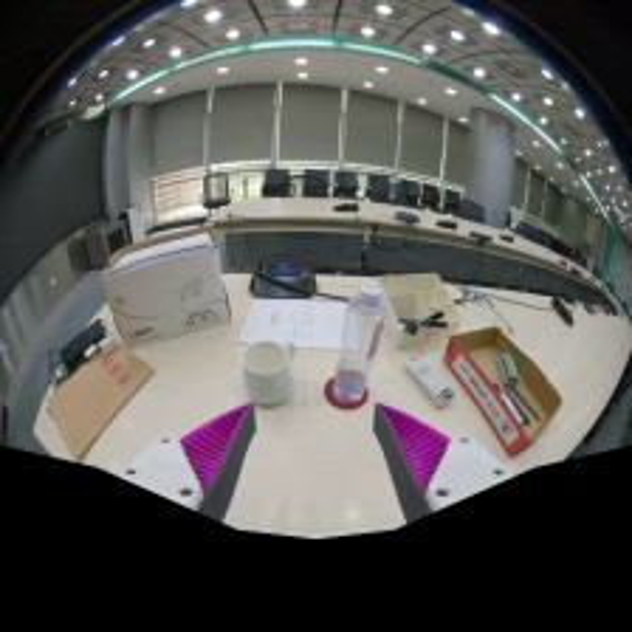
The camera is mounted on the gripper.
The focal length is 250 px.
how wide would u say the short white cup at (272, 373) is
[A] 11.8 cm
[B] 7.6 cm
B
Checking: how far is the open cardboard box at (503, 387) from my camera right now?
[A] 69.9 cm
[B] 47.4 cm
B
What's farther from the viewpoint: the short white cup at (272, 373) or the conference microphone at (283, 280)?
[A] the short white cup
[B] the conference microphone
B
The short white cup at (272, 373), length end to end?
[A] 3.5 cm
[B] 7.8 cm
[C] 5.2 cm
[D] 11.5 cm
D
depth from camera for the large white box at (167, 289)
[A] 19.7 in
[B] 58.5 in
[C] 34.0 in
A
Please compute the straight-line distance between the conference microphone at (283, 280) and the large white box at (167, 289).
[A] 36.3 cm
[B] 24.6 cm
A
